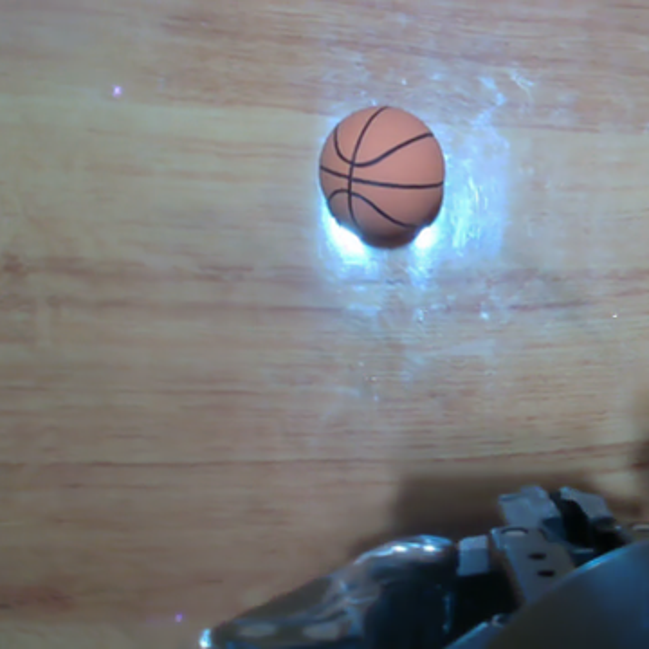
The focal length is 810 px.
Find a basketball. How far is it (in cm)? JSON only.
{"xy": [381, 161], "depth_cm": 36.5}
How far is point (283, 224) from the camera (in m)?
0.423
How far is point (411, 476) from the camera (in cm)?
42.5
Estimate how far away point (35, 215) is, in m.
0.424
